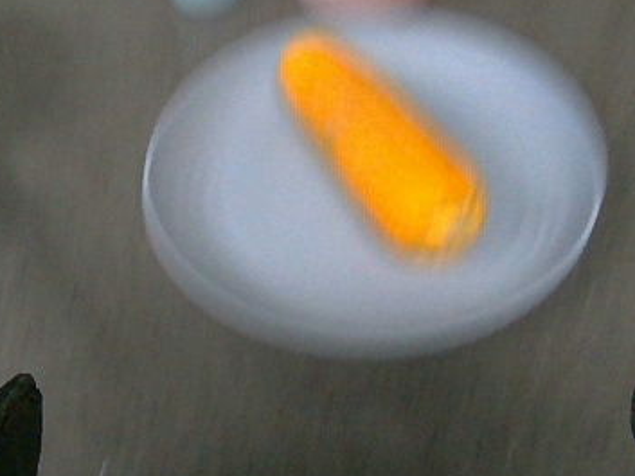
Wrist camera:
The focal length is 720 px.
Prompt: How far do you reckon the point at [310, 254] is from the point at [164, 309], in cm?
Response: 7.5

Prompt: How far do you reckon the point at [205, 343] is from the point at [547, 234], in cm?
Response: 16.7

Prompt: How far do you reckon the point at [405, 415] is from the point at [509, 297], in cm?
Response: 6.8

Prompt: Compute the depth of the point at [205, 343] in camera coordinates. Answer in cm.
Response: 32.6

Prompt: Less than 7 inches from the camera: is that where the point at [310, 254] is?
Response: No

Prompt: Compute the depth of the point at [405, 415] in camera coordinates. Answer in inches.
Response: 11.8

